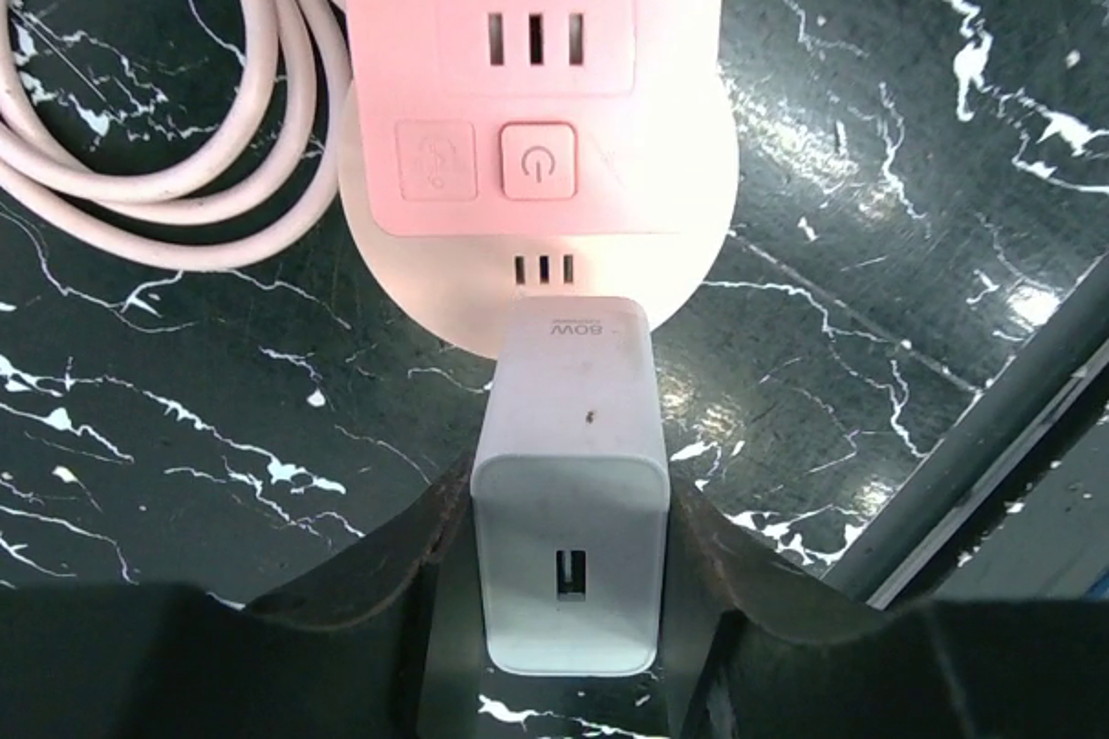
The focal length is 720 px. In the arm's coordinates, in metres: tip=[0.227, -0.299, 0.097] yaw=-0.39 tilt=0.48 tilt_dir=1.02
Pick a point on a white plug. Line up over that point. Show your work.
White plug: at (571, 485)
Spot straight below the gripper: (579, 464)
Gap right in the image ≈ -0.003 m
Gap up in the image ≈ 0.016 m, after correcting for the viewing angle (in raw pixels, the point is below the landing spot)
Image right, in the arm's axes = (cos(yaw), sin(yaw)) = (cos(-0.39), sin(-0.39)) = (0.925, -0.380)
Image up, in the arm's axes = (-sin(yaw), cos(yaw)) = (0.380, 0.925)
Move = gap right × image right + gap up × image up = -0.003 × (0.925, -0.380) + 0.016 × (0.380, 0.925) = (0.003, 0.016) m
Goal = tip + move = (0.227, -0.299) + (0.003, 0.016) = (0.230, -0.283) m
Length of the move = √(0.003² + 0.016²) = 0.016 m
Already lined up (within 0.02 m)? 0.016 < 0.02, so yes
